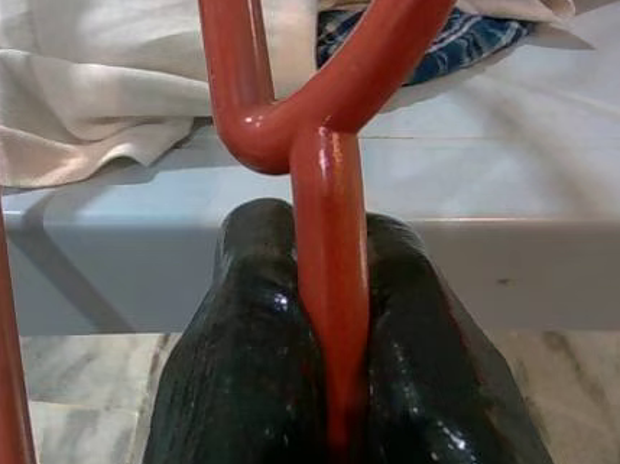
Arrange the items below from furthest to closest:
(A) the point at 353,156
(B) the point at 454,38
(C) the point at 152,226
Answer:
(B) the point at 454,38
(C) the point at 152,226
(A) the point at 353,156

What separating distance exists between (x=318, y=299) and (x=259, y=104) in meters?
0.024

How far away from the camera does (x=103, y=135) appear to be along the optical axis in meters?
0.144

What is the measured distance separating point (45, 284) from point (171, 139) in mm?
48

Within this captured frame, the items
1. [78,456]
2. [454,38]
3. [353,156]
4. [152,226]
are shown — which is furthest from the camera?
[78,456]

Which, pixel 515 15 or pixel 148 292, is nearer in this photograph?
pixel 148 292

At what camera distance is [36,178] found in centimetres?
14.0

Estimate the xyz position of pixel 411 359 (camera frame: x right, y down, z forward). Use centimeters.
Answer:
(1.0, 1.3, 5.9)

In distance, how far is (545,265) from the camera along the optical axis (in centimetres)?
15.2

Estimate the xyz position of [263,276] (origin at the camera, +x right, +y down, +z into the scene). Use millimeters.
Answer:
(-5, 5, 68)

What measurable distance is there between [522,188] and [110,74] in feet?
0.358

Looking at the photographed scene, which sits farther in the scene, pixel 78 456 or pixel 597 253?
pixel 78 456

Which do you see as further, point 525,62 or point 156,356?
point 156,356

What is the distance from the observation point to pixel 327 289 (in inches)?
2.48

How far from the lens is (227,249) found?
0.257 ft

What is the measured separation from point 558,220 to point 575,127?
0.046 meters

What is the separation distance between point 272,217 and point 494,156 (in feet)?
0.316

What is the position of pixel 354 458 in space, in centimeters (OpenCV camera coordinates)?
(0.5, 2.4, 6.4)

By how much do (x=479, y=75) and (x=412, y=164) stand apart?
5.8cm

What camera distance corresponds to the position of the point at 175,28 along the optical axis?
0.147 meters

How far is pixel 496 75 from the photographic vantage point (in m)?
0.196

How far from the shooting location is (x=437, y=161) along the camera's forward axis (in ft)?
0.524

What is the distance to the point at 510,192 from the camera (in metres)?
0.152
